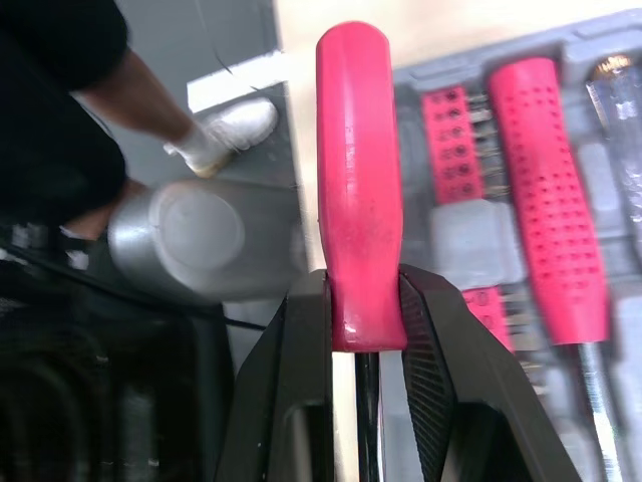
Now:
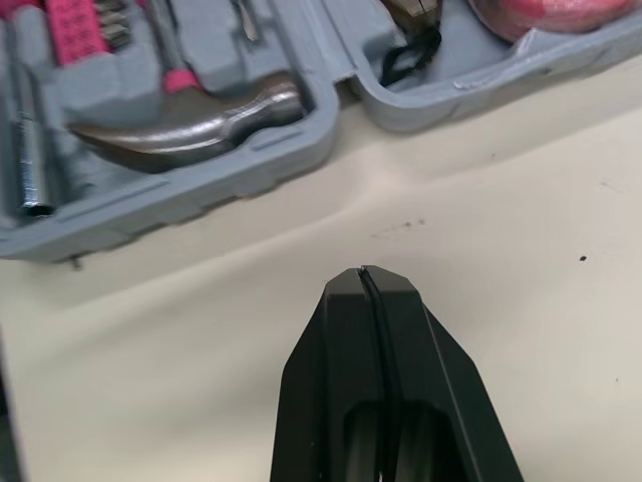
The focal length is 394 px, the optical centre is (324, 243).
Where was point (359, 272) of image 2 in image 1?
on the gripper
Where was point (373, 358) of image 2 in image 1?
on the gripper
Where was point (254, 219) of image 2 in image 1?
out of view
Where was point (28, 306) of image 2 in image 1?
out of view
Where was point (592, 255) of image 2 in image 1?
out of view
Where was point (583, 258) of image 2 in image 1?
out of view
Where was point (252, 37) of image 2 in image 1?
out of view
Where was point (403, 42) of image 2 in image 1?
out of view
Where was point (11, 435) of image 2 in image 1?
out of view
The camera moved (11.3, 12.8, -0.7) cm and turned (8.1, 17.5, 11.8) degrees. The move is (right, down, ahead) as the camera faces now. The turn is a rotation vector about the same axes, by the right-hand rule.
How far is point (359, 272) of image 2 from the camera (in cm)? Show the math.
Match in image 1: it moves with the camera, so can't triangulate
Depth ≈ 9.6 cm
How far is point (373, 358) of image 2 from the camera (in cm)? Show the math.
Match in image 1: it moves with the camera, so can't triangulate
Depth ≈ 6.4 cm
